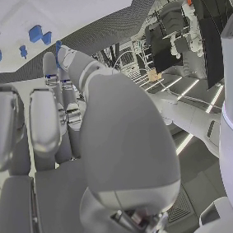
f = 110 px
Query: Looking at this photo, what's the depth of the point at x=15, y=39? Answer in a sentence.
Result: The image puts the point at x=15, y=39 at a depth of 4.7 inches.
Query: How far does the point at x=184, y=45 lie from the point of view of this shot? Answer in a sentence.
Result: The distance between the lens and the point at x=184, y=45 is 75.7 inches.
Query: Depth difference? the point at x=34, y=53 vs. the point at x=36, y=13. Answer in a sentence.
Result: With the point at x=36, y=13 set to zero depth, the point at x=34, y=53 sits at 4.5 inches.
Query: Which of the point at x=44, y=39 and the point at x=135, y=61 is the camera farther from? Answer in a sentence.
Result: Of the two, the point at x=44, y=39 and the point at x=135, y=61, the farther is the point at x=135, y=61.
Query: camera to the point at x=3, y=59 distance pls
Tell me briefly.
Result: The scene depth at the point at x=3, y=59 is 5.7 inches.
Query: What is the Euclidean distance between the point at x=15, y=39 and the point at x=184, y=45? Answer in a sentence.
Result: The distance separating the point at x=15, y=39 and the point at x=184, y=45 is roughly 103.1 inches.
